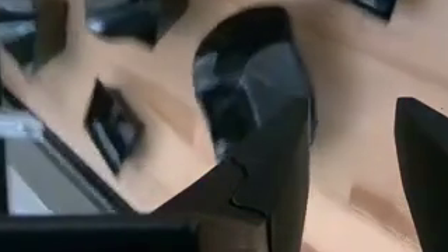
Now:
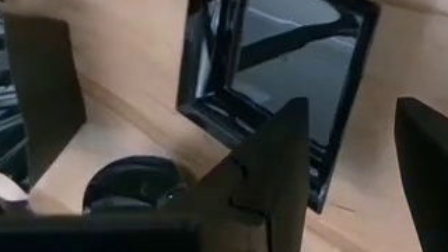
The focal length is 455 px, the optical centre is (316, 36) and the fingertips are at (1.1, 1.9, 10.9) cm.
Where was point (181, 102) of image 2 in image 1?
out of view
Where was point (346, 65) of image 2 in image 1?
out of view
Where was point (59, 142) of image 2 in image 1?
[169, 20]
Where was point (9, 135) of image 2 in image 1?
[128, 16]
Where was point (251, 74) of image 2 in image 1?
out of view
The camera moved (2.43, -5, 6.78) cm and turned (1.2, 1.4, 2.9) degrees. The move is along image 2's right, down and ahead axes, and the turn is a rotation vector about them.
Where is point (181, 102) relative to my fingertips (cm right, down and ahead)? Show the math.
In image 1: out of view, so can't triangulate
Estimated depth ≈ 15.0 cm
Right of the camera = (x - centre x) * depth / focal length = (181 - 316) * 15.0 / 455 = -4.5 cm
Down from the camera = (y - centre y) * depth / focal length = (102 - 36) * 15.0 / 455 = 2.2 cm
Offset = (right, down, depth) - fingertips = (-4.5, 2.2, 15.0) - (1.1, 1.9, 10.9) = (-5.6, 0.3, 4.1) cm
Is that point where the fingertips would close? no
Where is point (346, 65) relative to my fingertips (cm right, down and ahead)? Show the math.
In image 1: out of view, so can't triangulate
Estimated depth ≈ 12.0 cm
Right of the camera = (x - centre x) * depth / focal length = (346 - 316) * 12.0 / 455 = 0.8 cm
Down from the camera = (y - centre y) * depth / focal length = (65 - 36) * 12.0 / 455 = 0.8 cm
Offset = (right, down, depth) - fingertips = (0.8, 0.8, 12.0) - (1.1, 1.9, 10.9) = (-0.3, -1.1, 1.1) cm
Is that point where the fingertips would close? maybe
